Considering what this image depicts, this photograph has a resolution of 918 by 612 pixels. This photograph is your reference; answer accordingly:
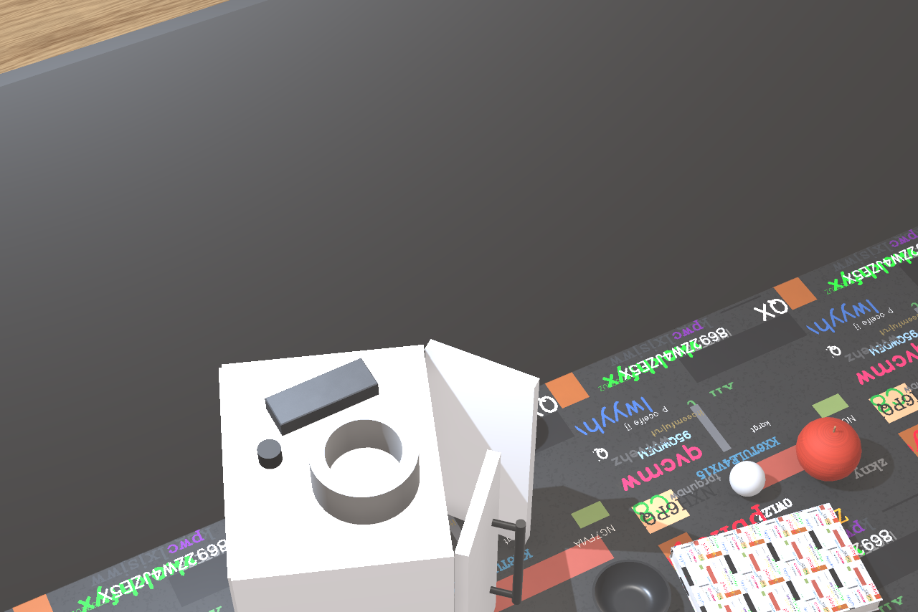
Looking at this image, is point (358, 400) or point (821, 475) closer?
point (358, 400)

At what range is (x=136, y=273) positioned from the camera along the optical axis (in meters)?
2.097

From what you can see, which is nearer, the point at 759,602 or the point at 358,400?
the point at 358,400

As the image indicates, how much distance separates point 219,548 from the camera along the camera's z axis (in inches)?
76.90

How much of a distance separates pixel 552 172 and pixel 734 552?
2.207 ft

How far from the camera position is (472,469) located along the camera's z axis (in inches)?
74.18

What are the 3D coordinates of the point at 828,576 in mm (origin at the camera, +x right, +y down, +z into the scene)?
(425, 311, 1904)

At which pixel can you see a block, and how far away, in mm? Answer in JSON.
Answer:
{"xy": [321, 396], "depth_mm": 1687}

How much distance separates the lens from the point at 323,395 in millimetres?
1688

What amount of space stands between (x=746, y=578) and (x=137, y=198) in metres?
0.852

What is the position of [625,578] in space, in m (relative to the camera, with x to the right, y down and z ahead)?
(0.192, 0.316, 1.917)

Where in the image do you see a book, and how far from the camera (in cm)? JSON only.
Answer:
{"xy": [777, 567], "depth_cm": 191.1}

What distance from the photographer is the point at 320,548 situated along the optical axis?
5.230 feet

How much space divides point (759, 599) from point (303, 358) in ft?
1.951

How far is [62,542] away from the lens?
2.418 meters

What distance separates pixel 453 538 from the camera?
77.26 inches

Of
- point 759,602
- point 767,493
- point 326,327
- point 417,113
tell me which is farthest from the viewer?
point 326,327

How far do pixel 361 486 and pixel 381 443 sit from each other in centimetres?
8.6

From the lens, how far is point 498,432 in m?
1.809
